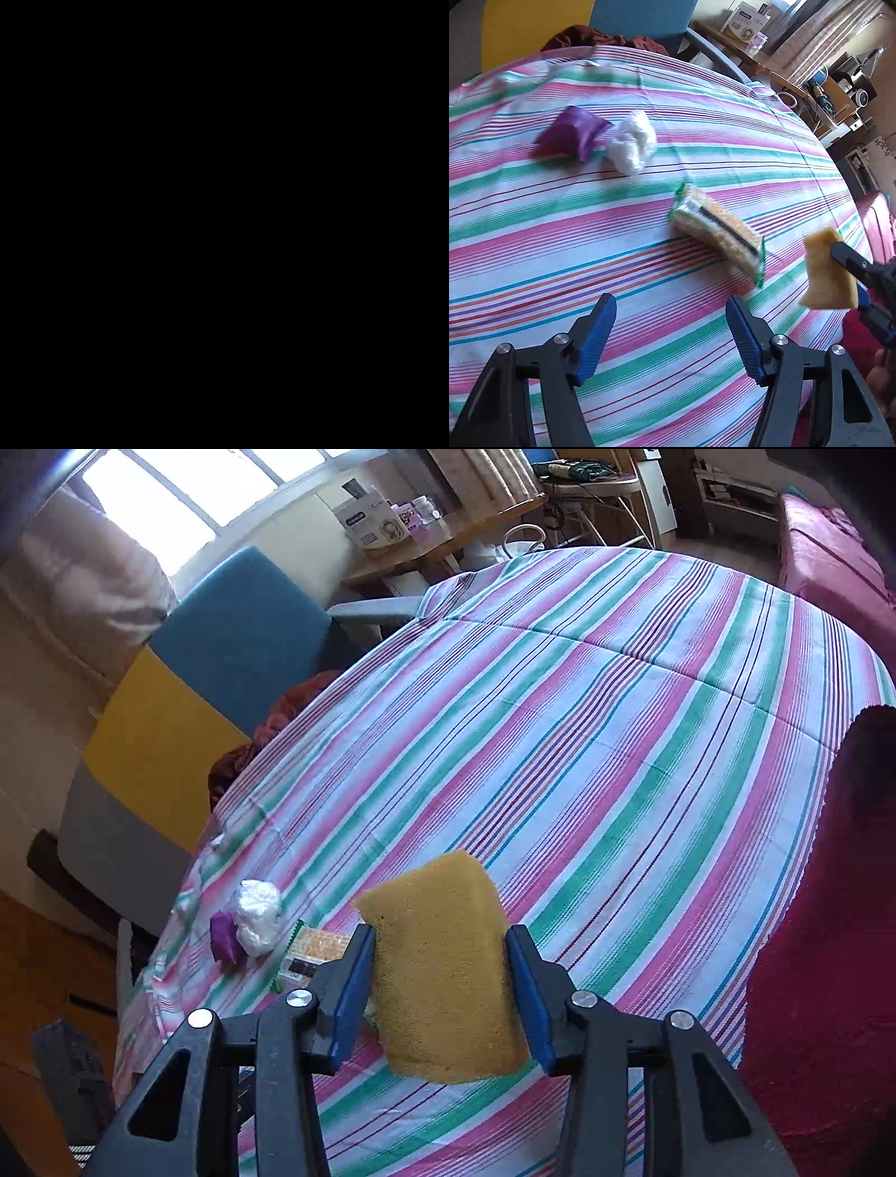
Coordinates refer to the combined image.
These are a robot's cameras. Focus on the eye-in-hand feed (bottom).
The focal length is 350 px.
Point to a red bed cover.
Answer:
(813, 953)

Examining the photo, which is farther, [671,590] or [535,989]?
[671,590]

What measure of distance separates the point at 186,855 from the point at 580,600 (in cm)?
106.1

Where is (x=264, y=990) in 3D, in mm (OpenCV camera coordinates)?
(-153, 130, 249)

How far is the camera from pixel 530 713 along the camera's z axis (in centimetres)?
24.0

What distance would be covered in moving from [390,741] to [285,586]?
71.9 cm

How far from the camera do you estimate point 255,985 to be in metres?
0.26

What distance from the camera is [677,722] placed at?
0.18 m

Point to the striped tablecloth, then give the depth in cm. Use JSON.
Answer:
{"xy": [617, 763], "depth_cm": 19.0}

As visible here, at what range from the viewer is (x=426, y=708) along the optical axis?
0.31m

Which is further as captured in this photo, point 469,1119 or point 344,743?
point 344,743

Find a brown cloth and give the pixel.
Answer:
[263,740]

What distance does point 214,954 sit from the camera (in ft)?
0.93

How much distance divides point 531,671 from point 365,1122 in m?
0.36

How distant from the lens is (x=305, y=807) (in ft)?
1.08

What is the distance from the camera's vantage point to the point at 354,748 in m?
0.33

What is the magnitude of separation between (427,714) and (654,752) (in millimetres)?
197

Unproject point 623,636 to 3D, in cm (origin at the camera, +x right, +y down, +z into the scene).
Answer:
(15.8, -17.6, 23.0)

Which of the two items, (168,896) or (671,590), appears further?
(168,896)

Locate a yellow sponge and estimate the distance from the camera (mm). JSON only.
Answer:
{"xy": [442, 970], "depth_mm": 100}

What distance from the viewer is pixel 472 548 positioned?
663 millimetres
